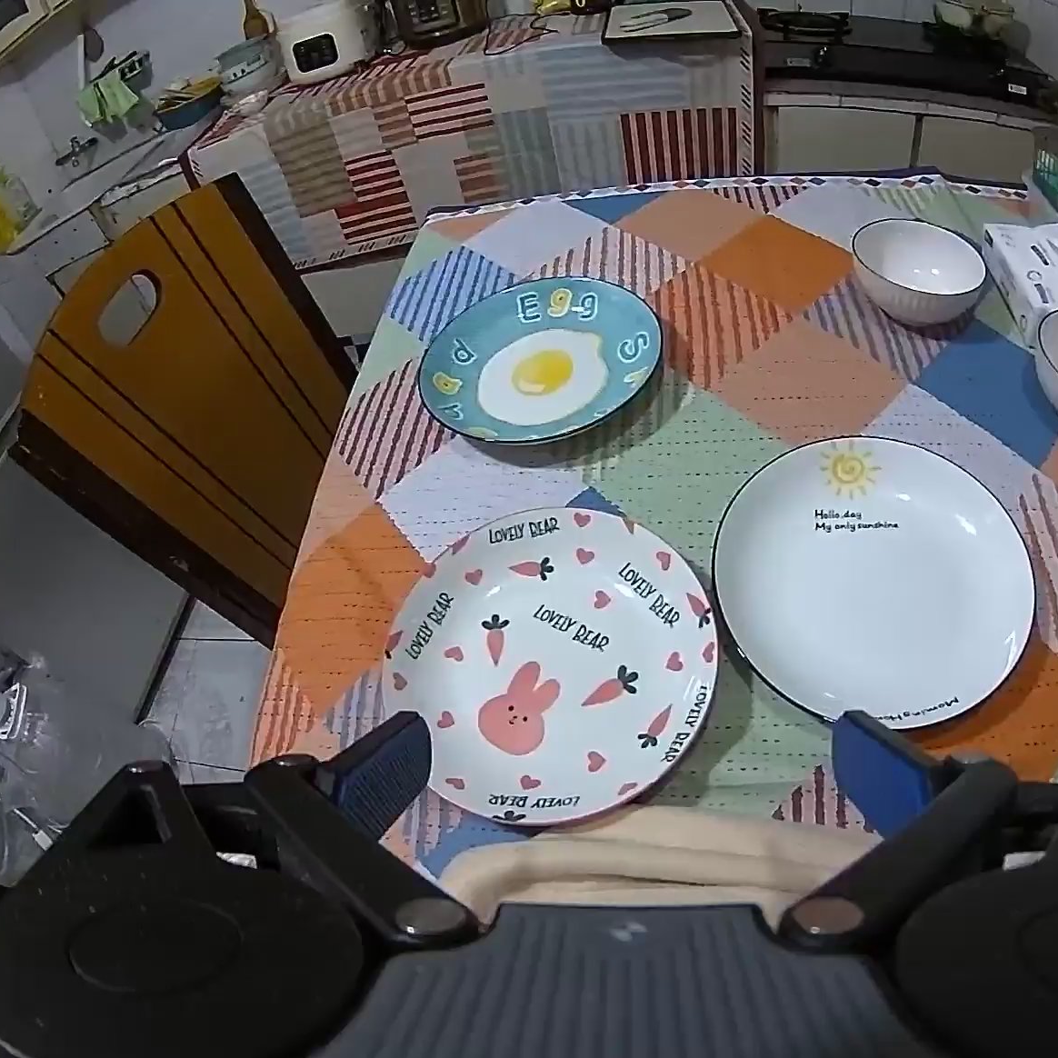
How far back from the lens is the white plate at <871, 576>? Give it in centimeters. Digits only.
40.5

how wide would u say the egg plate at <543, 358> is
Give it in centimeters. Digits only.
19.5

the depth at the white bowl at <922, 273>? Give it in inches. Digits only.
20.8

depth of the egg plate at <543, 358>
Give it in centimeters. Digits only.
54.4

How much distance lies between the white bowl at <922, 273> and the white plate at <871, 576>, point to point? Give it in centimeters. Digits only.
31.7

